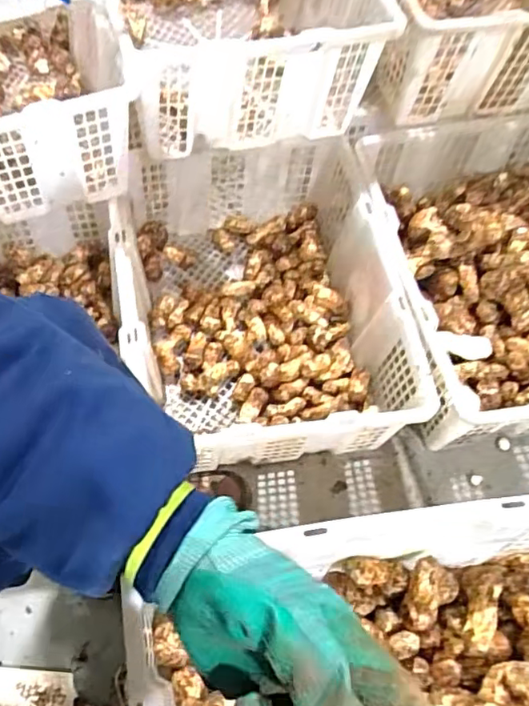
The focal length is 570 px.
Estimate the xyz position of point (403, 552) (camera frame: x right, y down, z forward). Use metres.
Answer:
(0.127, 0.189, 0.538)

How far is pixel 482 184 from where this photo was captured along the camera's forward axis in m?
0.94

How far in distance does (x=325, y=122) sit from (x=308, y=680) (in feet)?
2.58

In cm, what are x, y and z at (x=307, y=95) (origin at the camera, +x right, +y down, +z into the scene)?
(4.8, -32.6, 81.0)

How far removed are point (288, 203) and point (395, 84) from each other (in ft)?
0.72

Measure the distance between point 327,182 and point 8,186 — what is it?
49.0 centimetres

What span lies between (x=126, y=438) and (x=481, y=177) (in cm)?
82.5

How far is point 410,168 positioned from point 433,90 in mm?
136

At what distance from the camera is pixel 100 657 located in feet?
2.14

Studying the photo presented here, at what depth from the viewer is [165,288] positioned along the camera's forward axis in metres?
0.96

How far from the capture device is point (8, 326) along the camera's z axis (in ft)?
0.92

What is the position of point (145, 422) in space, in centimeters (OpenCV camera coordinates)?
(-6.2, 3.7, 28.7)

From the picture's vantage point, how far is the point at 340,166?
0.94m

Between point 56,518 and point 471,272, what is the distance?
0.70m

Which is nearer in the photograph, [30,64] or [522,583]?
[522,583]

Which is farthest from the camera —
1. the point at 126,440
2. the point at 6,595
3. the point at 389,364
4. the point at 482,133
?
the point at 482,133

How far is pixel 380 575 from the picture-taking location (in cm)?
51.3

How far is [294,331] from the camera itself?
895mm

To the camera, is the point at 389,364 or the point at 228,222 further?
the point at 228,222

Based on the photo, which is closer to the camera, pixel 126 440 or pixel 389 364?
pixel 126 440

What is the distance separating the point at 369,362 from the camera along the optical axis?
848 millimetres

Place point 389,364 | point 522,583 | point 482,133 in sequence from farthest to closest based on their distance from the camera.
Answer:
point 482,133
point 389,364
point 522,583

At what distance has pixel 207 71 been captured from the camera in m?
0.75
